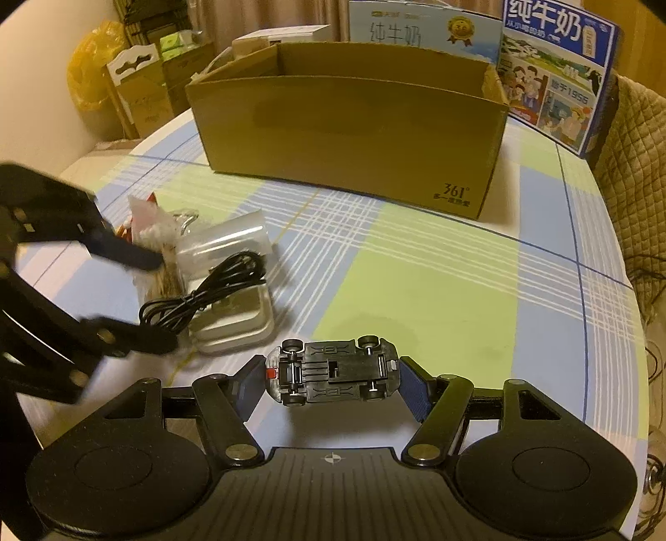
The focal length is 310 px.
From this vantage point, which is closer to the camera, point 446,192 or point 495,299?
point 495,299

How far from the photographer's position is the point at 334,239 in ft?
0.918

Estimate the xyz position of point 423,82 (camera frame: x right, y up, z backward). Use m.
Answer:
(0.129, 0.292, -0.359)

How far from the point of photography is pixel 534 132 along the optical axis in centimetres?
43.4

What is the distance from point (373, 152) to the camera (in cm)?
27.1

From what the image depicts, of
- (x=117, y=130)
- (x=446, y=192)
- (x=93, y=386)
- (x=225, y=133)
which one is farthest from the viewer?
(x=117, y=130)

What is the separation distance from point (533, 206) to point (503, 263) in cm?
11.9

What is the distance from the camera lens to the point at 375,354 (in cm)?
13.5

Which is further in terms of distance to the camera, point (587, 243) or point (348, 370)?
point (587, 243)

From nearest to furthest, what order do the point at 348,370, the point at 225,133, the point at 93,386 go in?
the point at 348,370
the point at 93,386
the point at 225,133

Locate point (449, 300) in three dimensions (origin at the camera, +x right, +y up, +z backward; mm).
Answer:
(92, -9, -234)

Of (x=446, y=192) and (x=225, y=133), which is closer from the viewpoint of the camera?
(x=446, y=192)

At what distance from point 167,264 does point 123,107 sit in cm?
140.5

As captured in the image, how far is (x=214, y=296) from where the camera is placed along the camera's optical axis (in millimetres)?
189

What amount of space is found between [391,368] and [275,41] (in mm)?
630

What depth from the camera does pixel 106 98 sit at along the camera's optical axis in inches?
39.17

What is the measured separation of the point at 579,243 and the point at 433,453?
342mm

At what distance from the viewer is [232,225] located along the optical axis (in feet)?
0.742

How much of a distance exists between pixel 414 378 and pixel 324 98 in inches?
9.57

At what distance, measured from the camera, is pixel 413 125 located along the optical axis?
23.3 centimetres

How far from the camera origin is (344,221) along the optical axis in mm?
295

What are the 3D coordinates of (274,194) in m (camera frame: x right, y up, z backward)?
(-0.063, 0.103, -0.328)

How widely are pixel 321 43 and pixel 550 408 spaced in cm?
49.8
